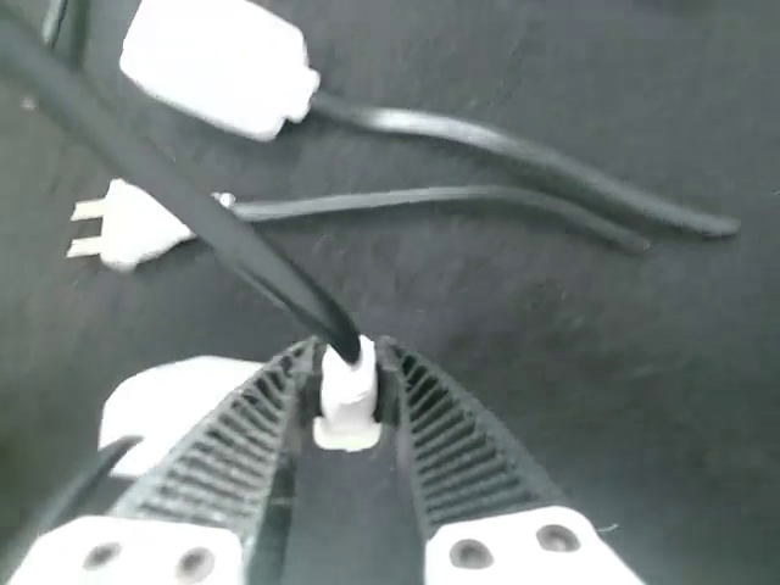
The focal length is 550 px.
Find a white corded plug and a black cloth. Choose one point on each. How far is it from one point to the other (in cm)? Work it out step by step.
White corded plug: pixel (139, 230), depth ~ 17.5 cm
Black cloth: pixel (631, 368), depth ~ 15.6 cm
Offset in the image plane ~ 15.4 cm
Depth offset = 17.5 - 15.6 = 1.9 cm
Straight-line distance = sqrt(offset in the image plane**2 + depth offset**2) = sqrt(15.4**2 + 1.9**2) = 15.5 cm
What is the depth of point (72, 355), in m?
0.180
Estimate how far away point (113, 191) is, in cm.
18.0
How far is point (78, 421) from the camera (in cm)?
17.7
